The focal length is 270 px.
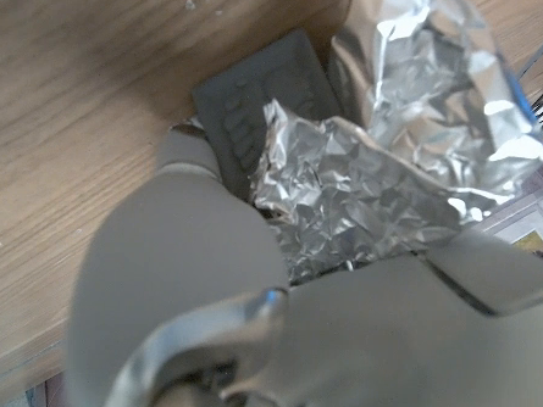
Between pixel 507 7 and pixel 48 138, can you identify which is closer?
pixel 48 138

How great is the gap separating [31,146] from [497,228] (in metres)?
0.69

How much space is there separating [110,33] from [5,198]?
0.293 ft

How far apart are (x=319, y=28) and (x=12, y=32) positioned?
101 mm

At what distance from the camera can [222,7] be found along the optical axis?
9.4cm

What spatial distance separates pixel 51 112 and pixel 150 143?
0.126 ft

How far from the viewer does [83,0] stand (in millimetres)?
78

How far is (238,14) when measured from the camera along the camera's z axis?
9.8 cm

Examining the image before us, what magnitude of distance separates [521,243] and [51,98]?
710 millimetres

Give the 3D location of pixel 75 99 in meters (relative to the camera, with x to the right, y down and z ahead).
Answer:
(-0.068, -0.033, 0.102)

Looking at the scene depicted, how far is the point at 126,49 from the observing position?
0.09 metres

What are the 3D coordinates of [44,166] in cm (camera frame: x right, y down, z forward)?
(-9.3, -1.4, 12.1)

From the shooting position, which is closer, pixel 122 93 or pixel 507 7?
pixel 122 93

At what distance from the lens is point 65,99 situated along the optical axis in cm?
10.0

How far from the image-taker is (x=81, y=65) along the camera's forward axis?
9.3 cm

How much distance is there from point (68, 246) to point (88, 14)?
0.15m

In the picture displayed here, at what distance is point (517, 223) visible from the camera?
511 millimetres

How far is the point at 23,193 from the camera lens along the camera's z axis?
0.427 ft

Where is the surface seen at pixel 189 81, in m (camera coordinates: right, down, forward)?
(-0.032, -0.045, 0.112)

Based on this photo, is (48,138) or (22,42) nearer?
(22,42)

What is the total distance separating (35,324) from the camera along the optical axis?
292 millimetres

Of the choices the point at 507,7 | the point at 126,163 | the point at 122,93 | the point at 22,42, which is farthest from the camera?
the point at 507,7

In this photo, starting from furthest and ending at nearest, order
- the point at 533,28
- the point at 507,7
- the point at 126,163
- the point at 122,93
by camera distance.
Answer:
the point at 533,28, the point at 507,7, the point at 126,163, the point at 122,93
